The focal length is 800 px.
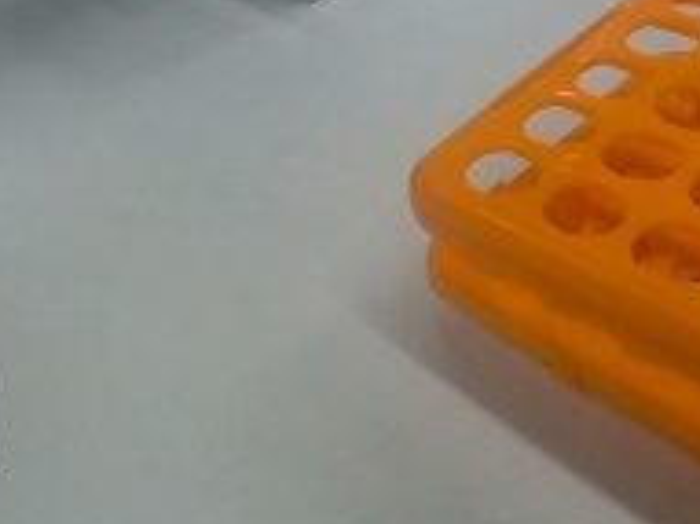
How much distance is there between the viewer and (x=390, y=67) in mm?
317

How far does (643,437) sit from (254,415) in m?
0.097

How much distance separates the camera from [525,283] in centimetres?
18.3

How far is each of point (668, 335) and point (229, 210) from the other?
0.157 m

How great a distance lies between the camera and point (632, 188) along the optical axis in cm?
18.0

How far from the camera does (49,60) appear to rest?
14.24 inches

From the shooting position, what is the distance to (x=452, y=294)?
0.685 ft

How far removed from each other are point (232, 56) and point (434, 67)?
8.7 centimetres

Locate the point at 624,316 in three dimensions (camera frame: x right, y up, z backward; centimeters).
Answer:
(5.5, -1.1, -16.3)

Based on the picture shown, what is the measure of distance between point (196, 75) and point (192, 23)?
4.5 cm

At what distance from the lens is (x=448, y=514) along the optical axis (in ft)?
0.602

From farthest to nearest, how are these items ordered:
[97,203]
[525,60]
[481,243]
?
[525,60], [97,203], [481,243]

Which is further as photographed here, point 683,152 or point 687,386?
point 683,152

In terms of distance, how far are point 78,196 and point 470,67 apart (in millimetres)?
154

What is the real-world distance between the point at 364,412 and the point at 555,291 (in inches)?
2.40

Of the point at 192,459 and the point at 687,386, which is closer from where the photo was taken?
the point at 687,386

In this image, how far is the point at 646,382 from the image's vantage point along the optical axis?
17.0cm

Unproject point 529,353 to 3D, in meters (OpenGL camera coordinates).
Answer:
(0.044, -0.023, -0.197)

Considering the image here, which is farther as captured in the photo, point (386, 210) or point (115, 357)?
point (386, 210)

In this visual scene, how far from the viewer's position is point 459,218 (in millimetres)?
187

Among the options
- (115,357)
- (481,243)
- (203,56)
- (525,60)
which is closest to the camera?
(481,243)

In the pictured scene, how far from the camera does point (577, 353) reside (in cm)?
18.1

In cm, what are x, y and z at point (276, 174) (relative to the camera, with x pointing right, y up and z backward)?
(-2.6, 3.1, -28.1)
